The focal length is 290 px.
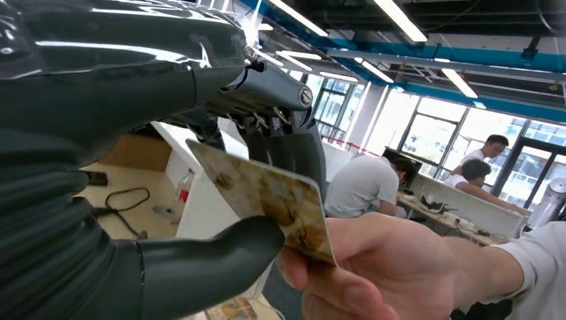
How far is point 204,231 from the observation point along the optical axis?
448mm
